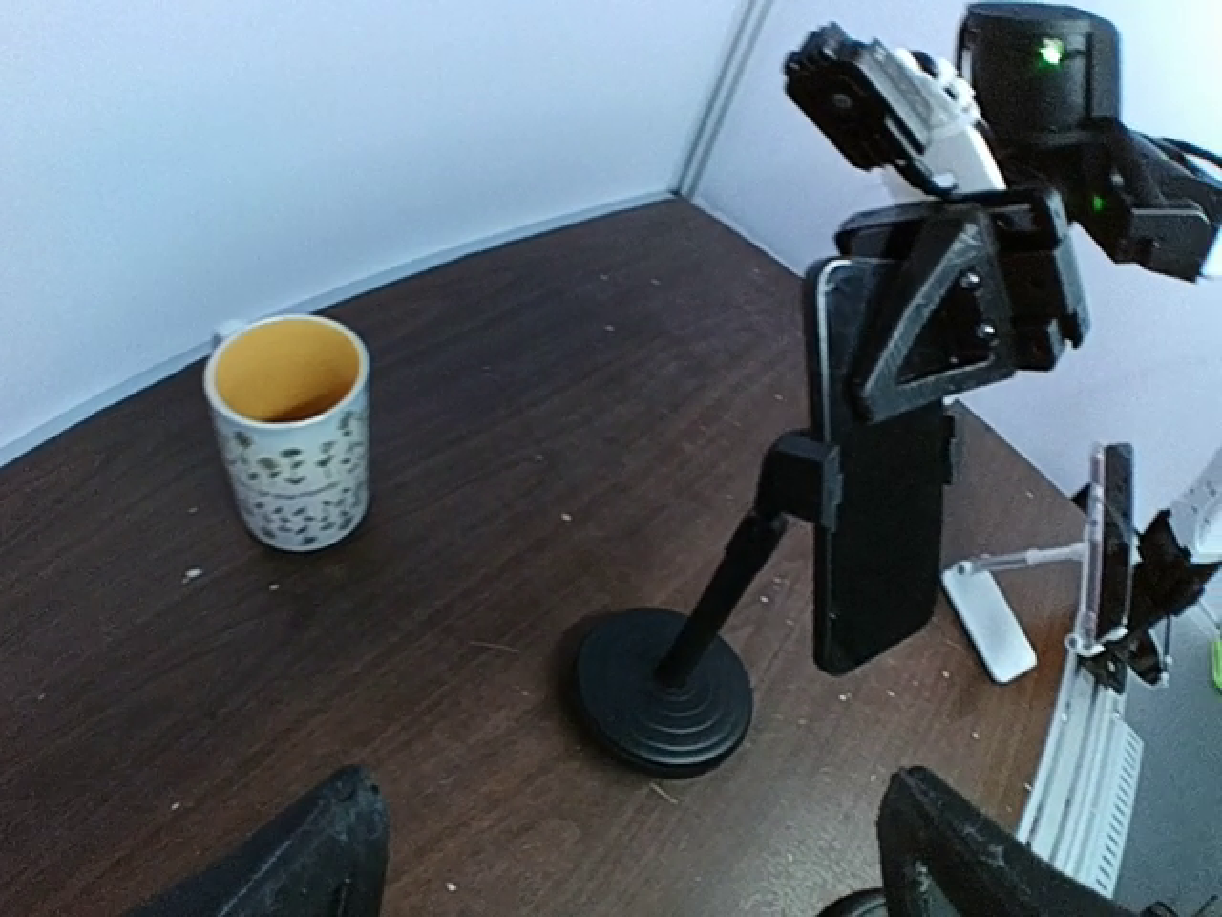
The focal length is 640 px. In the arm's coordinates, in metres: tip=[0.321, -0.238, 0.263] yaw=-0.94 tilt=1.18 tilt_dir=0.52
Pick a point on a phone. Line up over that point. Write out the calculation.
Phone: pixel (883, 514)
Going straight down, the gripper lands at: (501, 904)
Error right in the picture ≈ 0.100 m
Error up in the picture ≈ 0.114 m
Picture right, in the arm's axes = (cos(yaw), sin(yaw)) = (cos(-0.94), sin(-0.94)) = (0.590, -0.808)
Picture up, in the arm's axes = (-sin(yaw), cos(yaw)) = (0.808, 0.590)
Move = error right × picture right + error up × picture up = 0.100 × (0.590, -0.808) + 0.114 × (0.808, 0.590) = (0.151, -0.014) m
Target = tip + move = (0.321, -0.238) + (0.151, -0.014) = (0.472, -0.252) m
Distance to move = √(0.151² + (-0.014)²) = 0.152 m
Already lined up (within 0.02 m)? 0.152 ≥ 0.02, so no
